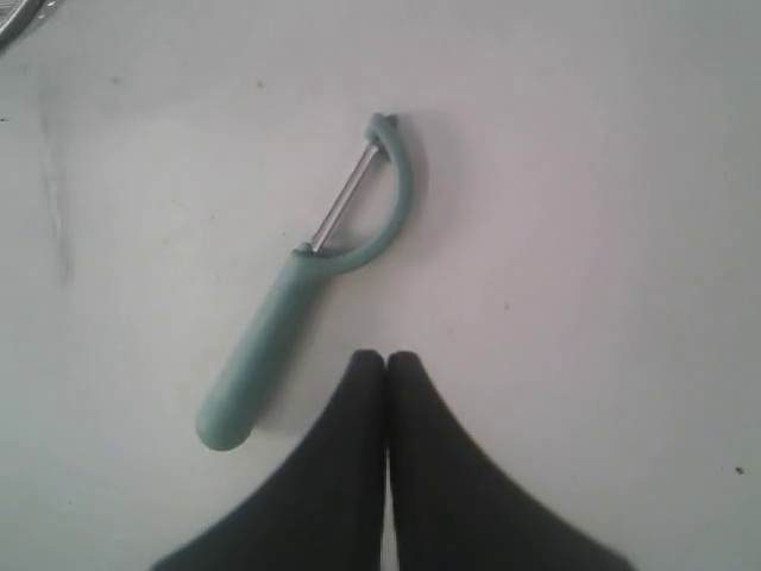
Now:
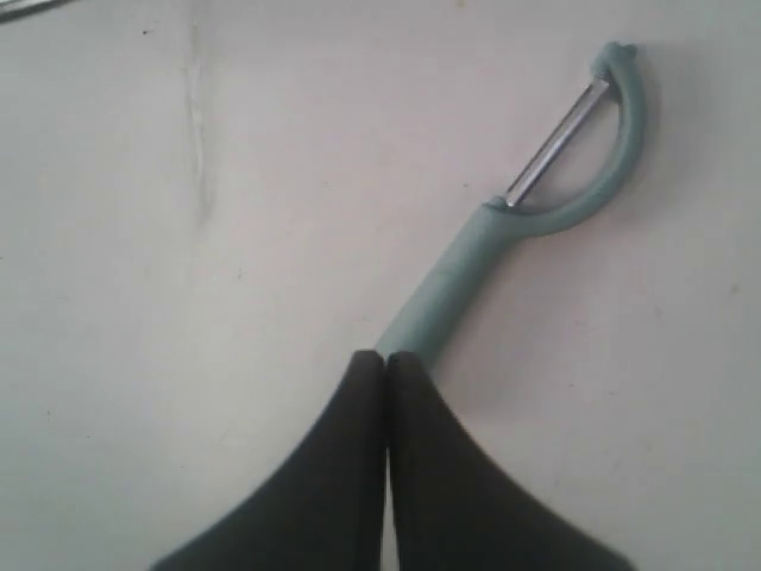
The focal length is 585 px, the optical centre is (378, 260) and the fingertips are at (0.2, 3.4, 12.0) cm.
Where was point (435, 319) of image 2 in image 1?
[262, 353]
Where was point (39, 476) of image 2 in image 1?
out of view
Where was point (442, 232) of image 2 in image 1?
[265, 276]
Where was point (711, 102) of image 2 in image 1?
[463, 157]
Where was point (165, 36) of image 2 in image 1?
[20, 123]
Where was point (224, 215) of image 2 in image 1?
[83, 273]
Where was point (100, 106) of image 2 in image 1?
out of view
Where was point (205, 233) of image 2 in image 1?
[68, 290]
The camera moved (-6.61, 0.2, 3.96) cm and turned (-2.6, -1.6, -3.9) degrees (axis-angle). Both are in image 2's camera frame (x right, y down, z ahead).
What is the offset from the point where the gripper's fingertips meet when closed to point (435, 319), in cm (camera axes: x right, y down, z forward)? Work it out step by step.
In image 1: (262, 353)
Lens distortion: small
With the camera's turn undone = (262, 353) rotated by (2.6, 1.6, 3.9) degrees = (274, 318)
Disparity in x = 274 − 435 = -161 px
Pixels from centre = 274 − 378 = -104 px
Depth = (focal length × move right − pixels from centre × move ahead) ÷ disparity = (585 × (-6.61) − (-104) × 3.96) ÷ (-161) = (-3866.85 − (-411.84)) ÷ (-161) = -3455.01 ÷ (-161) = 21.5 cm
Right of the camera = (x − centre x) × depth ÷ focal length = (435 − 378) × 21.5 ÷ 585 = 2.1 cm
Down from the camera = (y − centre y) × depth ÷ focal length = (319 − 260) × 21.5 ÷ 585 = 2.2 cm
Offset = (right, down, depth) − fingertips = (2.1, 2.2, 21.5) − (0.2, 3.4, 12.0) = (1.9, -1.2, 9.5) cm
Between the fingers? no
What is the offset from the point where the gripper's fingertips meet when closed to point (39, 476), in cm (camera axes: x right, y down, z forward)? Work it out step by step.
In image 1: out of view, so can't triangulate
Depth ≈ 28.1 cm
Right of the camera ≈ -16.1 cm
Down from the camera ≈ 10.3 cm
Offset = (right, down, depth) − fingertips = (-16.1, 10.3, 28.1) − (0.2, 3.4, 12.0) = (-16.3, 6.9, 16.1) cm
Between the fingers? no
